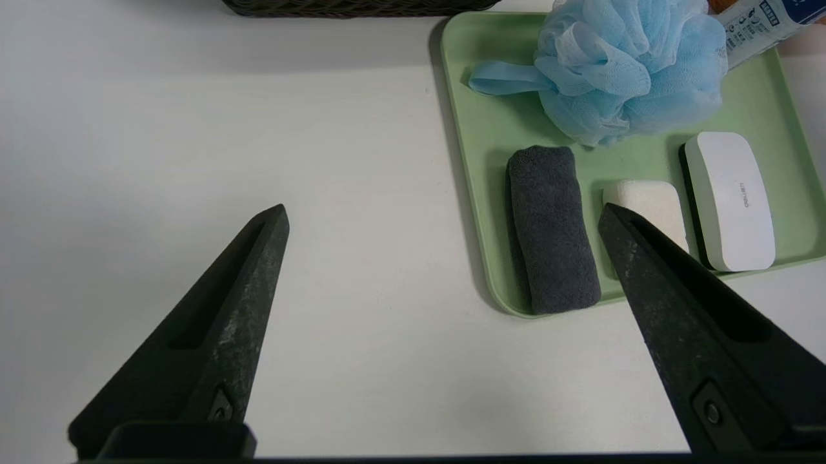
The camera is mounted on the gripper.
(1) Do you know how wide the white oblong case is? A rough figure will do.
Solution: around 64 mm
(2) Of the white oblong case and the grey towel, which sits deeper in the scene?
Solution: the white oblong case
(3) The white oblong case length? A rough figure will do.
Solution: around 130 mm
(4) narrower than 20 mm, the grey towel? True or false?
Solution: false
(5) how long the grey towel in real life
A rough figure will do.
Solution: around 125 mm
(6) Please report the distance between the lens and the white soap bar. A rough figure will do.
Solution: around 347 mm
